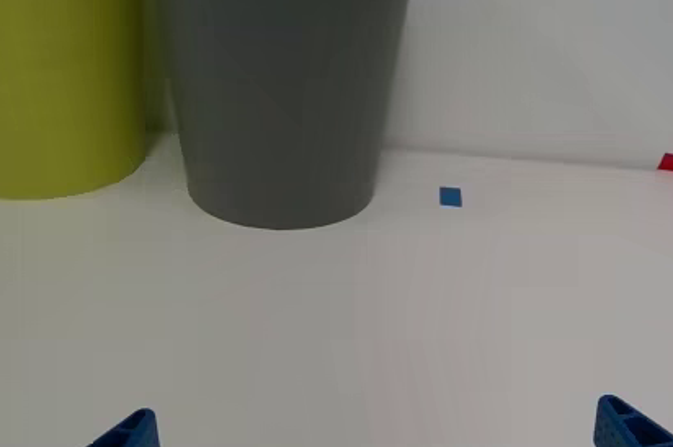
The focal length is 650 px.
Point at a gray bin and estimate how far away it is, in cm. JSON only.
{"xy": [281, 51], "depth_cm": 42.0}
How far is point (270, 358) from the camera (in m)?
0.363
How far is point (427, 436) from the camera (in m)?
0.319
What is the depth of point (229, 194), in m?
0.487
